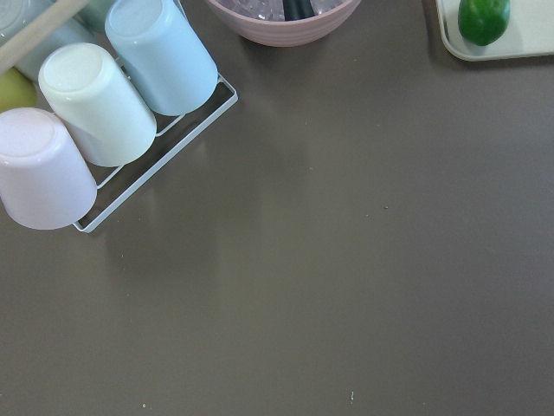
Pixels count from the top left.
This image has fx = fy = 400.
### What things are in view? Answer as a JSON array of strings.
["upside-down pastel cups", "white wire rack", "pink bowl with clear and dark items in it", "green pepper-like object", "white tray", "beige stick-like object", "grey-brown surface"]

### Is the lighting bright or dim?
The lighting is fairly soft, with a faint sheen on the surface and the pale cups looking bright.

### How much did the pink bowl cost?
The photo doesn't show the bowl's price, so I can't tell.

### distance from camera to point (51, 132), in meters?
0.299 m

